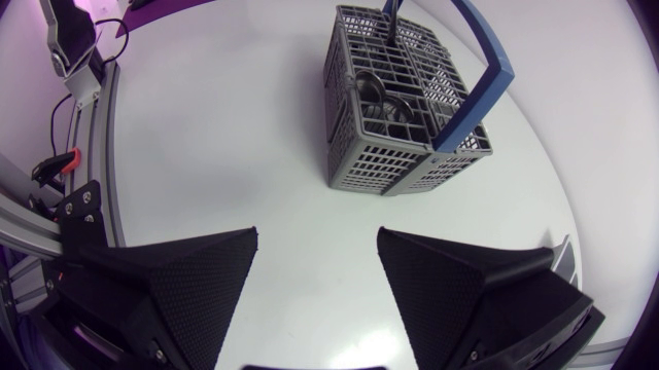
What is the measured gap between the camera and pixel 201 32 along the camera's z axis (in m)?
0.363

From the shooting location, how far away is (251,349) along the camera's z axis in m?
0.183

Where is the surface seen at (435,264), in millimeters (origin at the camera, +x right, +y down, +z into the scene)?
(36, 28, 63)

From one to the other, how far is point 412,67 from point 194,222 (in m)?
0.285

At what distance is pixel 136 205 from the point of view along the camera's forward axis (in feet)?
0.720

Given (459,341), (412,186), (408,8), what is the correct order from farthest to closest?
(408,8) → (412,186) → (459,341)

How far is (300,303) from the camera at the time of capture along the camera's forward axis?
214 mm

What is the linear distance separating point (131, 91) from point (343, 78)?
1.147 feet

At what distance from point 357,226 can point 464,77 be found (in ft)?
1.503

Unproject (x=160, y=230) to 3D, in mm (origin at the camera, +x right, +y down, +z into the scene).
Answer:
(-181, 65, 215)

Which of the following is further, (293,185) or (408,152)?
(293,185)

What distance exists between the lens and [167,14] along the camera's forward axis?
38.6 centimetres

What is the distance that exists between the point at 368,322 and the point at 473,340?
211 millimetres

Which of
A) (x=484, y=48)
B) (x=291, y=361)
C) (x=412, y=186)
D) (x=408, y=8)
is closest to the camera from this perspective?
(x=484, y=48)

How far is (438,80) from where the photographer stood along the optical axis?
21.4 cm

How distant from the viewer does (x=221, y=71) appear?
323mm

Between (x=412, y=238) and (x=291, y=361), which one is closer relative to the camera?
(x=412, y=238)

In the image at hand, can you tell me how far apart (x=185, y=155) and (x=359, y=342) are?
0.981ft

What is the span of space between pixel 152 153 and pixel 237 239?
0.251 metres

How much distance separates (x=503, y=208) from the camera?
309 millimetres

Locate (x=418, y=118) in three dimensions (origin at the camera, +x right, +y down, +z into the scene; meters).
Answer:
(0.084, -0.046, 0.183)

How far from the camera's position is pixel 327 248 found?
243 mm

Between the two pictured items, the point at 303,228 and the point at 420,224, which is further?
the point at 420,224
